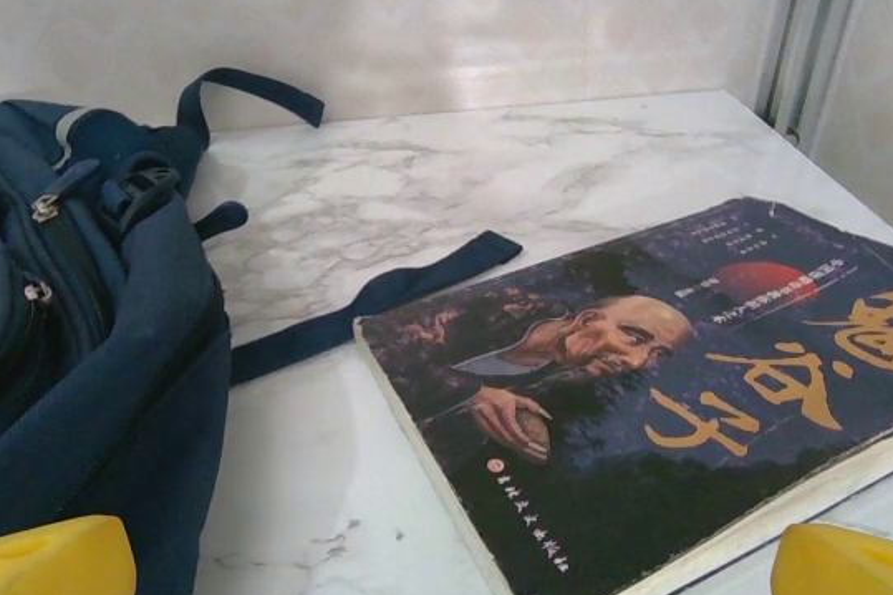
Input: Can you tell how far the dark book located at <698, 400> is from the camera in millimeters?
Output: 218 millimeters
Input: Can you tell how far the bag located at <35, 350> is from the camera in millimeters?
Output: 190 millimeters
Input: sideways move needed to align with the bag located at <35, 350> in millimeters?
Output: Left by 123 millimeters
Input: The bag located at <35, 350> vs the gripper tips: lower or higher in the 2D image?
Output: Higher
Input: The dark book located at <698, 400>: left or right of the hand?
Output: Right
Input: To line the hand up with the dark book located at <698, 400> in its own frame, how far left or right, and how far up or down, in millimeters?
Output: Right by 82 millimeters, down by 49 millimeters
